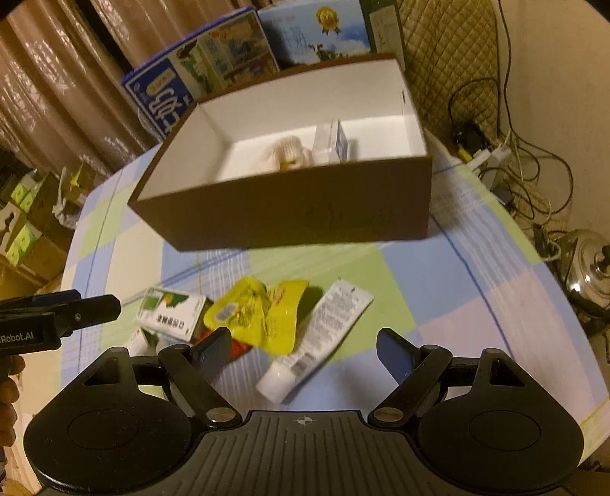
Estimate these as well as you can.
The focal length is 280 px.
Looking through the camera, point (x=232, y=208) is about 28.6 cm away.
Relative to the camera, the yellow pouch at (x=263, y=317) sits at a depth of 27.0 cm.
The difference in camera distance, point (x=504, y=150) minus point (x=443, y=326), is 27.2 cm.
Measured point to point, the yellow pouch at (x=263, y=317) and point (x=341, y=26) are 46.5 cm apart.
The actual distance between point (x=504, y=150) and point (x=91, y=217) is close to 103.2 cm.
